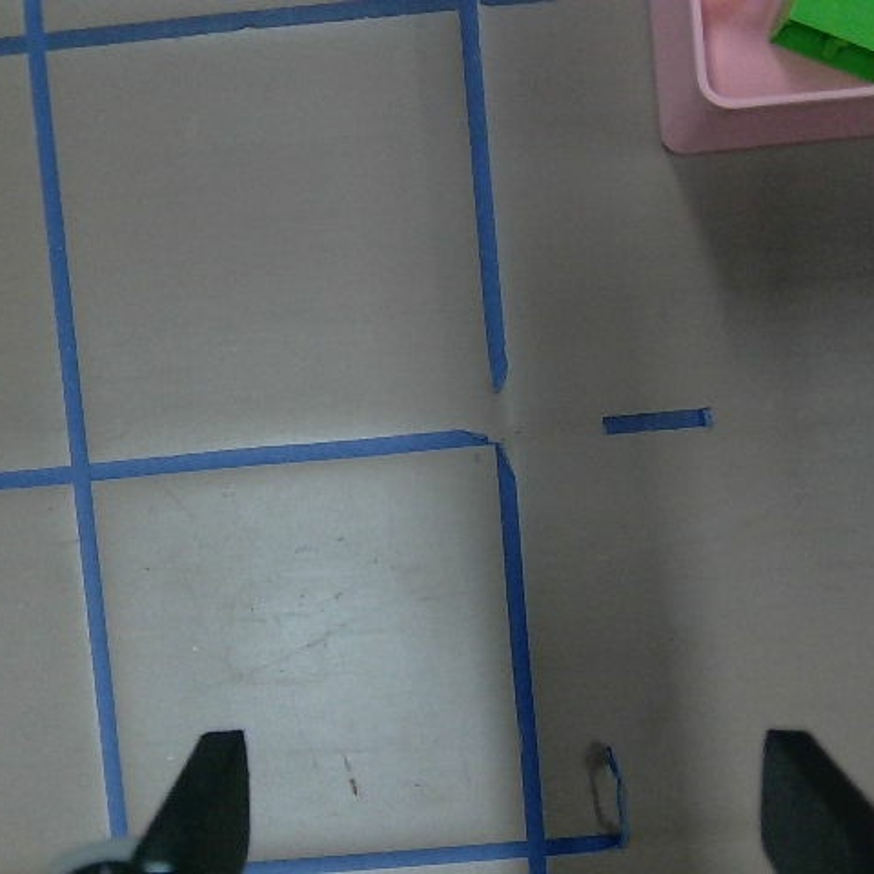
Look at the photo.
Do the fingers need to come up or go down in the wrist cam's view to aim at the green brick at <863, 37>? That's a move up.
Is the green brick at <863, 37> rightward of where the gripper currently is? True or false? true
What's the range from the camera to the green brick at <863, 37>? About 42.8 cm.
